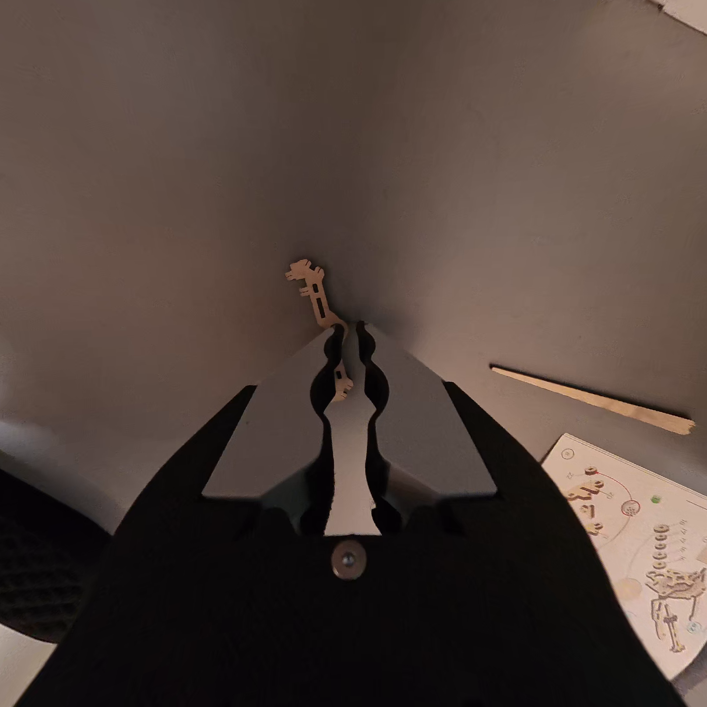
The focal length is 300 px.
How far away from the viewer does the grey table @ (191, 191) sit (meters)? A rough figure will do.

around 0.15 m

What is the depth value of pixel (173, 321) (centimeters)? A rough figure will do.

around 17 cm

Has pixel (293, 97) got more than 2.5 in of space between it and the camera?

yes

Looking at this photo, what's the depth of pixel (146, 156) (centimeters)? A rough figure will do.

around 14 cm

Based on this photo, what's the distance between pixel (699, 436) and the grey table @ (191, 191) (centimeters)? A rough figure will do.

around 29 cm

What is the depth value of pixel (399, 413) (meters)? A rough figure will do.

around 0.08 m

